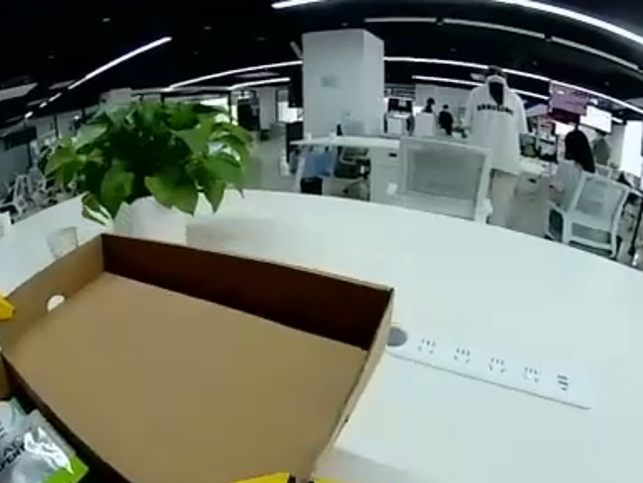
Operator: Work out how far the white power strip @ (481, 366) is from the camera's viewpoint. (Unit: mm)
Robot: 337 millimetres
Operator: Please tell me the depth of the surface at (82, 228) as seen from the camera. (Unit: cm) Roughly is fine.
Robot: 89 centimetres
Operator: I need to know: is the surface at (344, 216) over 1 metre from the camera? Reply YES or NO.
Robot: NO
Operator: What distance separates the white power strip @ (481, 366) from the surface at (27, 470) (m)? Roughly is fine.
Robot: 0.42 metres
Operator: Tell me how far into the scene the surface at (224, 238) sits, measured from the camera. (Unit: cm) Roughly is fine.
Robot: 71 centimetres
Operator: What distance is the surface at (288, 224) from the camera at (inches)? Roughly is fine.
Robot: 31 inches
